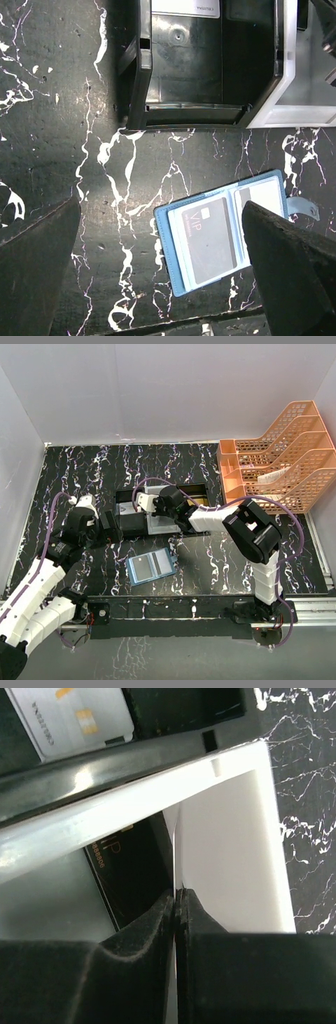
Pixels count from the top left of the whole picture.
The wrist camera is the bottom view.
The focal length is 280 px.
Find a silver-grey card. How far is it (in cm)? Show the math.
Pixel: (69, 719)
Opposite edges: (27, 725), (133, 725)
Size in pixels = 133 − 27 = 106 px
Physical size ≈ 5.4 cm
Depth = focal length × physical size ÷ size in pixels = 280 × 5.4 ÷ 106 = 14.3 cm
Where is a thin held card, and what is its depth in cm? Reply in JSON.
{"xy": [174, 866], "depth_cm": 17.2}
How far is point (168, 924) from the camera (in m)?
0.094
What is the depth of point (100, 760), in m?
0.071
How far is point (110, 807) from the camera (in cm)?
7.5
